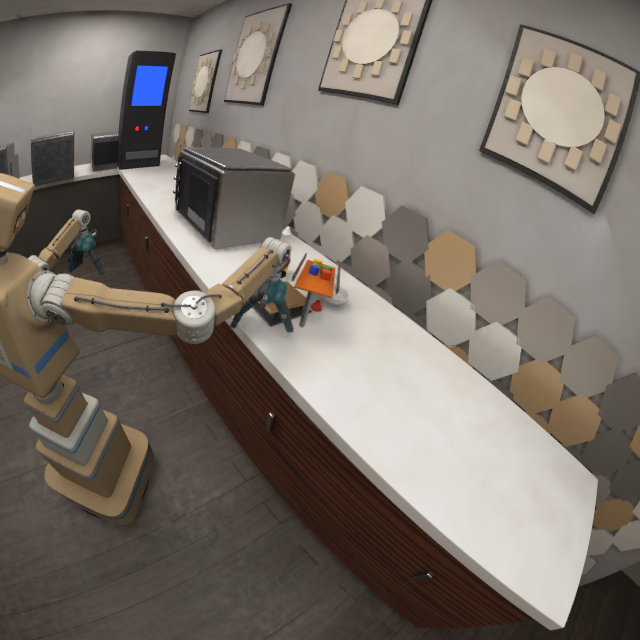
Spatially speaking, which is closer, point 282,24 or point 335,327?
point 335,327

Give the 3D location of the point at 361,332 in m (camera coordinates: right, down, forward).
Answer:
(0.166, 0.050, 1.187)

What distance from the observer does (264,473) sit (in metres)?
1.421

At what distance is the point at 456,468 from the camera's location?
768 mm

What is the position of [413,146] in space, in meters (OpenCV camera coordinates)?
(0.492, -0.912, 1.340)

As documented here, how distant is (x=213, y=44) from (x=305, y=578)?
4.806m

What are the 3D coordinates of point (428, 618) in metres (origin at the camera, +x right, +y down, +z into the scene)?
(0.479, 1.318, 0.784)

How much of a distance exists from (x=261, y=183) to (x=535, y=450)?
66.78 inches

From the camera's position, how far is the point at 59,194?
2114 millimetres

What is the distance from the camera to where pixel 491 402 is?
103.9 centimetres

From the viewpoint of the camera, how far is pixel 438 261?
1.432m

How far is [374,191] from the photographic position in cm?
159.9

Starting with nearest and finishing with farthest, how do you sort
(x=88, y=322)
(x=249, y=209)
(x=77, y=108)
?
(x=88, y=322) → (x=249, y=209) → (x=77, y=108)

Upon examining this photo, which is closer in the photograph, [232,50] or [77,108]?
[232,50]

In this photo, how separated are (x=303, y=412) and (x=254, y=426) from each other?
46.8 cm

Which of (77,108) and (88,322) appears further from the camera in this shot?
(77,108)

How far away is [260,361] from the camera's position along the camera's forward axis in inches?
39.26

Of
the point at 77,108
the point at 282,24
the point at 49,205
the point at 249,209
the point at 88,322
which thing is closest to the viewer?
the point at 88,322

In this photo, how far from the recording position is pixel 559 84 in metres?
0.677

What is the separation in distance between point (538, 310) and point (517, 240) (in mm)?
333

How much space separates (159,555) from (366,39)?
2985mm

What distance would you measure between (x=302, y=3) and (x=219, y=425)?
315.7 cm

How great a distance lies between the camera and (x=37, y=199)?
6.367ft
